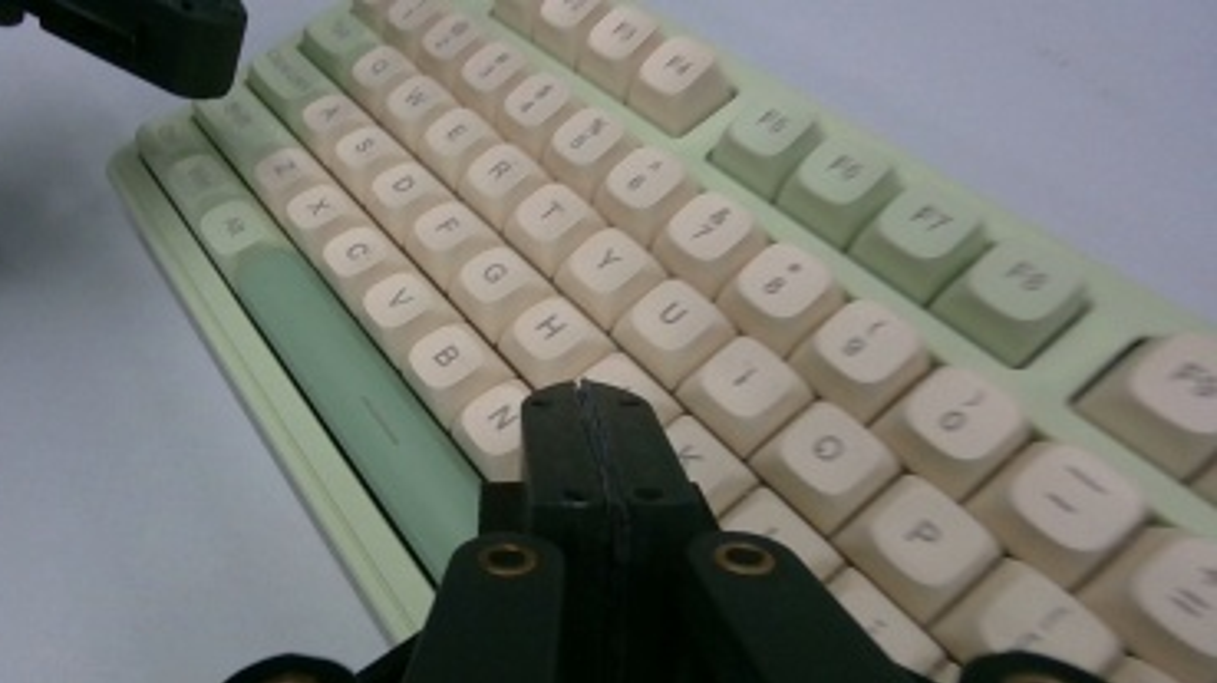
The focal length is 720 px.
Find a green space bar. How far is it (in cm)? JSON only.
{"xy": [347, 397], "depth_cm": 14.4}
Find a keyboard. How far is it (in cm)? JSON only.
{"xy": [611, 249], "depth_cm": 14.9}
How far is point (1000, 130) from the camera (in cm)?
18.9
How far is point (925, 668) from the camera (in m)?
0.103
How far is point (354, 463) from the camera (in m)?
0.141
